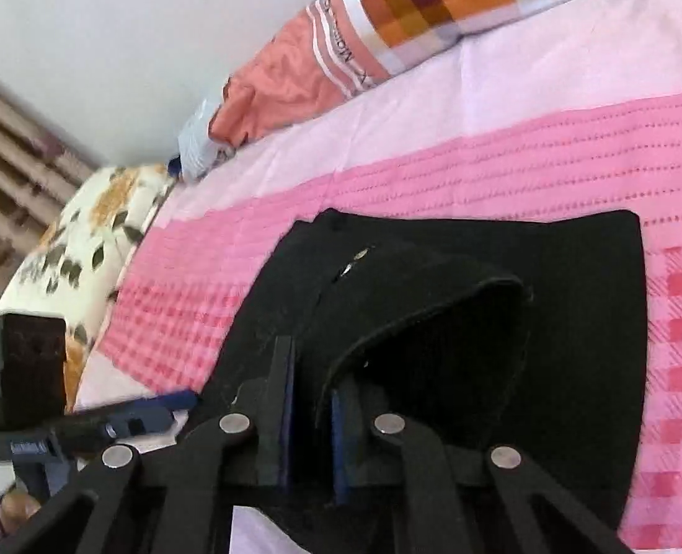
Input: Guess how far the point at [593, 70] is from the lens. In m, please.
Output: 0.239 metres
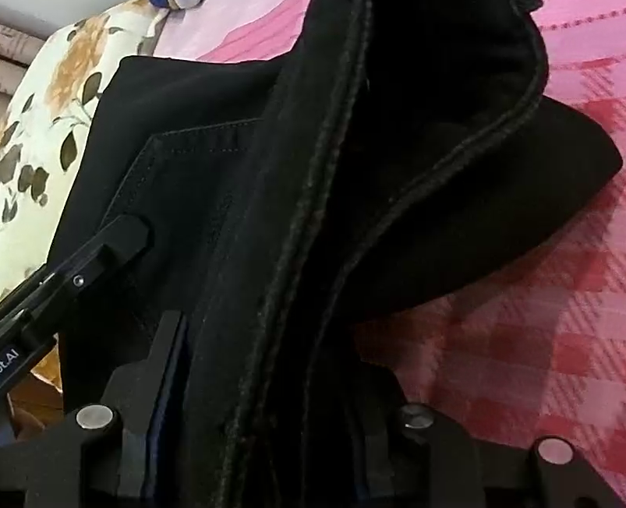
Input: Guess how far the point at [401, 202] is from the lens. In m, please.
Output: 0.084 metres
